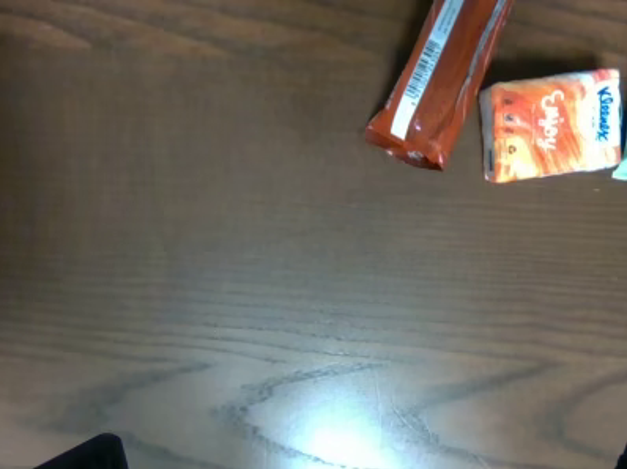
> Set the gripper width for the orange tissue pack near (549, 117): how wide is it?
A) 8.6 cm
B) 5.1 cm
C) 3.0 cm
B)
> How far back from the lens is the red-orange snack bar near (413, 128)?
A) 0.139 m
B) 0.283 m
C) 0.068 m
B)
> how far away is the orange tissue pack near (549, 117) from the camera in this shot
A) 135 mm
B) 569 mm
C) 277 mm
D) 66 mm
C)
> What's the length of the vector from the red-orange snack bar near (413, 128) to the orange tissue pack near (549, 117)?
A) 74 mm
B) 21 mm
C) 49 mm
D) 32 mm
A)
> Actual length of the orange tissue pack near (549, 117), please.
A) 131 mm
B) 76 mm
B)
